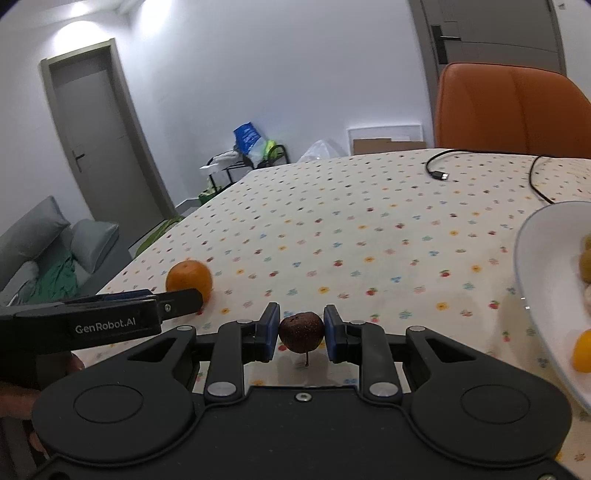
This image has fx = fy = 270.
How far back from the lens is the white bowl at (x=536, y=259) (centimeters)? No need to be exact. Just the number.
13
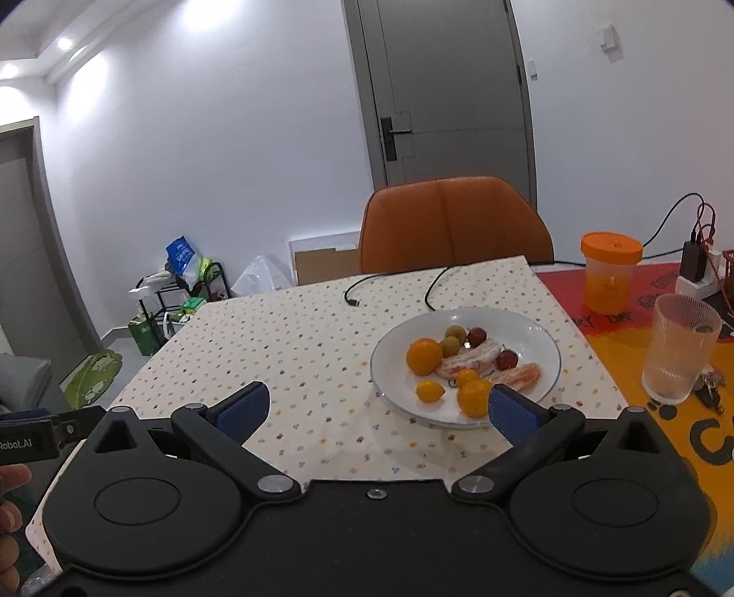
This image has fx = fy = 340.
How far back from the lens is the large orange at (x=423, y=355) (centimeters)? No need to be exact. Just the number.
37
